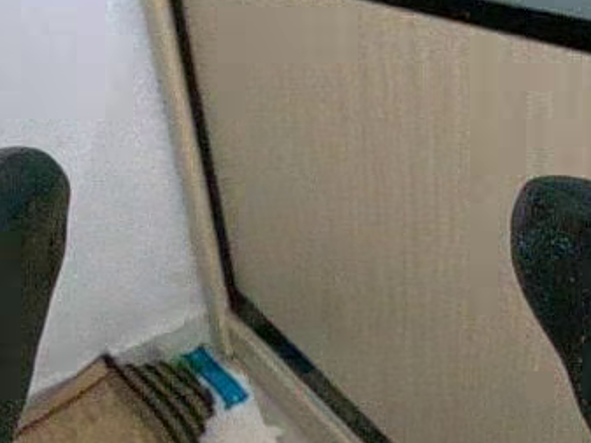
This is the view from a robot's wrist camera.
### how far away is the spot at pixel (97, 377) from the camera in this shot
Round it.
106 centimeters

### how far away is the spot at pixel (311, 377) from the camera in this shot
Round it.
103 centimeters

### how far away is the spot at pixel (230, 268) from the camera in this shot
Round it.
114 centimeters

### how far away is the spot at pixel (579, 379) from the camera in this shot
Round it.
9 centimeters

